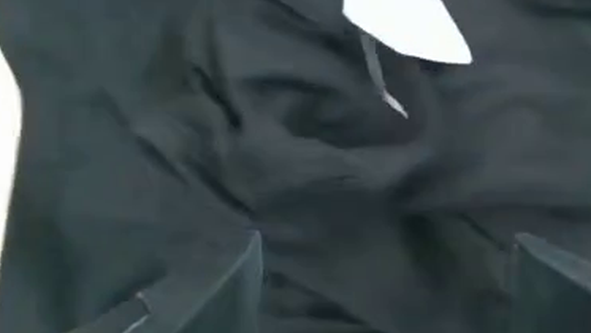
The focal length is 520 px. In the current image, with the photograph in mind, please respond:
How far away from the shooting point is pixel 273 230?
7.81 inches

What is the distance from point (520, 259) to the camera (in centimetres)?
9.5

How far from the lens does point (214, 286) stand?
2.98 inches

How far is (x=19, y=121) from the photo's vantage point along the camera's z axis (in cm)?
23.5

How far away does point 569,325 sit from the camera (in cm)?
7.9

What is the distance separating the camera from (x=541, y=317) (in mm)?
87

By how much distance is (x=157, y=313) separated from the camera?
68mm

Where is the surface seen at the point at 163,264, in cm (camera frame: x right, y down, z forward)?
(-5.0, 3.8, 20.4)

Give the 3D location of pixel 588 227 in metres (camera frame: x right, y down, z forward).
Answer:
(0.120, 0.025, 0.199)

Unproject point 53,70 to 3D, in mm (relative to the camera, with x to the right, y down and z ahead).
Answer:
(-101, -40, 226)

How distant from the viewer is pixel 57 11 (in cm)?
22.7

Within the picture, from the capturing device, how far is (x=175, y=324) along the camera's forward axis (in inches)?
2.55
